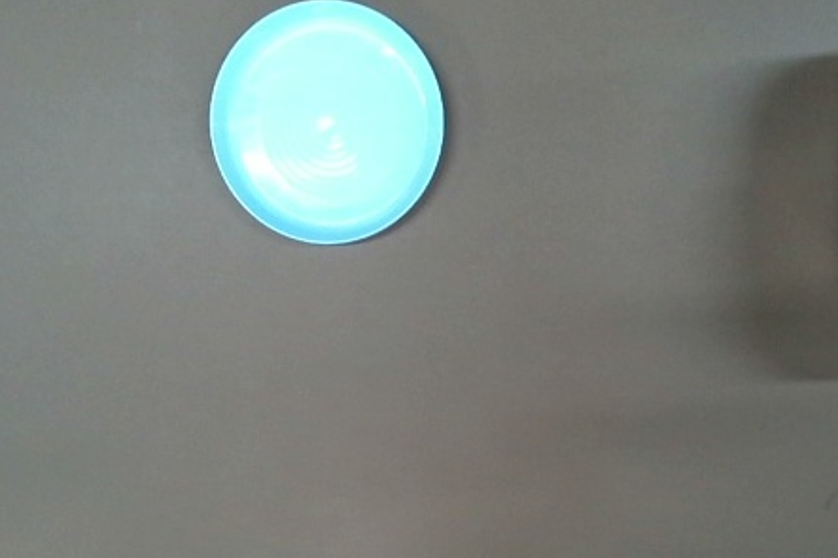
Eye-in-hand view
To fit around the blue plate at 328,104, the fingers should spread 0.18 metres.
